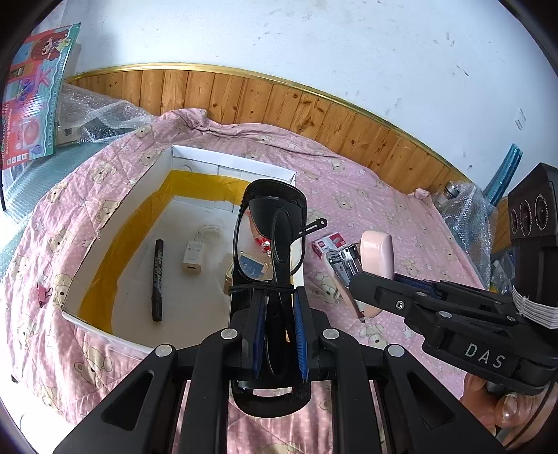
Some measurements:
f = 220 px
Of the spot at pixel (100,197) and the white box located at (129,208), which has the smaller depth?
white box located at (129,208)

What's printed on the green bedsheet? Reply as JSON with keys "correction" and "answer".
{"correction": "the bedsheet is pink, not green", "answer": "a pattern of small cartoon-like figures"}

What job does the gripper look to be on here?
Probably sorting small items into or out of the box

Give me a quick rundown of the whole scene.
A bed with a patterned pink sheet sits against a curved wood-panelled headboard and a pale wall, with bubble wrap at both sides. An open white box with a yellow band inside holds a few small items, including a black pen-like one. Black gripper hardware fills the foreground, and a hand shows at the lower right.

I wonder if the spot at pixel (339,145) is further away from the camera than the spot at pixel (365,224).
yes

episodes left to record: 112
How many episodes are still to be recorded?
112 episodes

